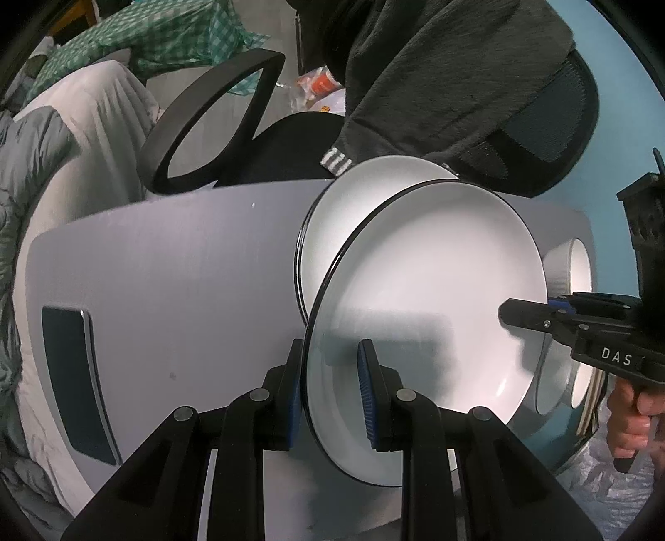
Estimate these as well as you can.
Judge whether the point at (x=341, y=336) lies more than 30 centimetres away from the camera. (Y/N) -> N.
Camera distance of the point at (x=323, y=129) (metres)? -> Somewhere near 0.397 metres.
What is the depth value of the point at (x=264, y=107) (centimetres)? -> The point at (x=264, y=107) sits about 34.6 centimetres away.
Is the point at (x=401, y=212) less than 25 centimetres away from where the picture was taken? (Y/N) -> Y.
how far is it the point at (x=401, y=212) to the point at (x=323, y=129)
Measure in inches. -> I'd say 14.9 inches.
